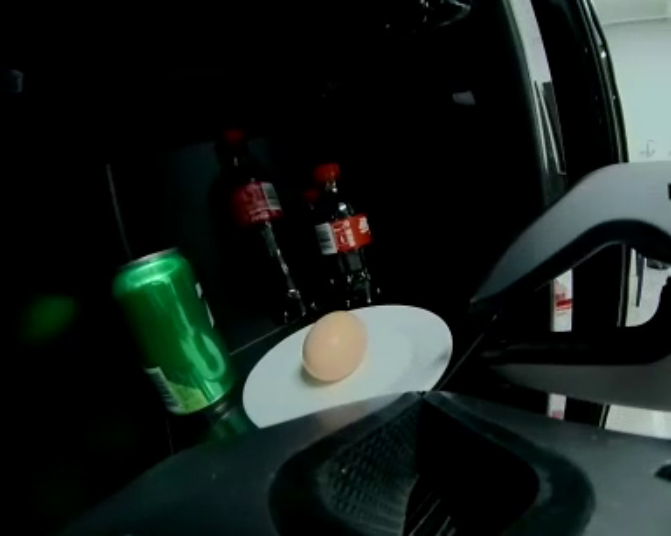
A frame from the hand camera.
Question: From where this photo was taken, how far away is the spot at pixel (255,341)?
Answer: 318 mm

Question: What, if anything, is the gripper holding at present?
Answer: Nothing visible

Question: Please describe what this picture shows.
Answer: In a dark space, an egg rests on a white plate beside a green can, with dark bottles bearing red caps and red labels behind them and parts of a gripper in the foreground.

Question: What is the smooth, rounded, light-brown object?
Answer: An egg

